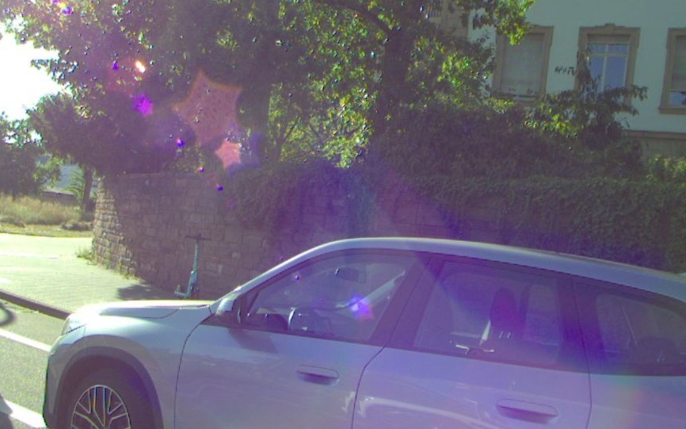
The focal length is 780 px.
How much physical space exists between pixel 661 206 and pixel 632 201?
327mm

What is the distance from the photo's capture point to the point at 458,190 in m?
11.2

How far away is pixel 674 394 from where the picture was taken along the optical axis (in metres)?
2.99

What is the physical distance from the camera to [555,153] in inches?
453

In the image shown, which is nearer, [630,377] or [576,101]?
[630,377]

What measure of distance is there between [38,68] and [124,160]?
3.03 meters

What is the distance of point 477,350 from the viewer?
401 cm

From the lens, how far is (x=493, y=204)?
10928mm

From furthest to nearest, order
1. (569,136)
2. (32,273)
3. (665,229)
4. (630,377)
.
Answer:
1. (32,273)
2. (569,136)
3. (665,229)
4. (630,377)

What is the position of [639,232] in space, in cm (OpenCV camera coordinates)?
(349, 21, 974)

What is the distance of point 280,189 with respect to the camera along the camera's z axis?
43.6 ft

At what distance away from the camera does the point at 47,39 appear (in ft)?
60.3

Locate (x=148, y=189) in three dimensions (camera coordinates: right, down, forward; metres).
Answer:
(-4.42, -0.54, 17.42)

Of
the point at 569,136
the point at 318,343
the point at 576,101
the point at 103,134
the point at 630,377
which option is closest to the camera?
the point at 630,377

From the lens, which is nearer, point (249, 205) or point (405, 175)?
point (405, 175)

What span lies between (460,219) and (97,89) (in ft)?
38.4

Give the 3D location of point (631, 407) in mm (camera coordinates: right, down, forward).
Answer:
(1046, 683, 2972)

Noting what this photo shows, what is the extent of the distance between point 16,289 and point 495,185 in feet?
27.2

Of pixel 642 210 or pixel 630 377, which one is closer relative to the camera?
pixel 630 377

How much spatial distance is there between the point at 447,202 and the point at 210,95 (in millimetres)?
5347

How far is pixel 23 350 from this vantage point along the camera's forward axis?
834 cm

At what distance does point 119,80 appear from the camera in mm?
18742

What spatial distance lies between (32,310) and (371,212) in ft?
18.2
